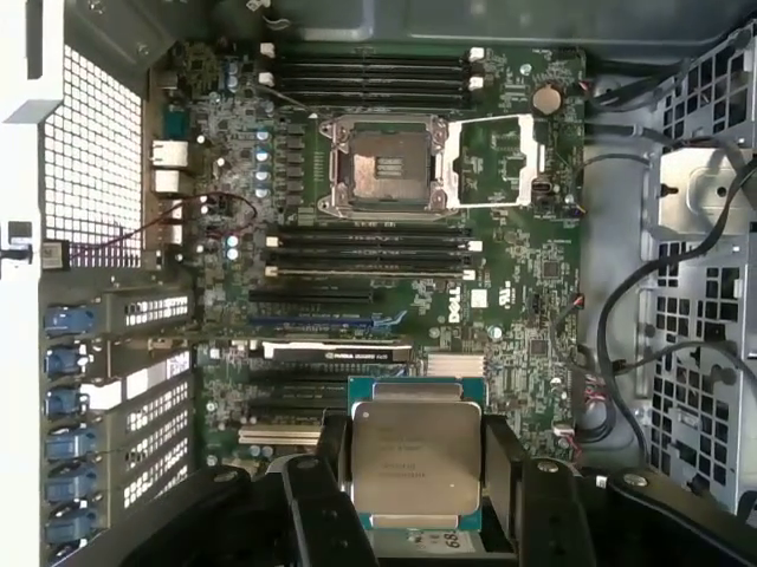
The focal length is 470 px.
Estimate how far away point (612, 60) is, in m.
0.35
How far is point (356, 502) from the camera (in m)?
0.16
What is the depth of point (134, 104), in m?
0.29
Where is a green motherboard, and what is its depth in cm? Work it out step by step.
Pixel: (387, 225)
Edges: (193, 258), (578, 258)
Size in pixels = 578 - 193 = 385 px
Actual size ≈ 28.6 cm
Distance from the camera = focal length × actual size / size in pixels = 470 × 28.6 / 385 = 34.9 cm
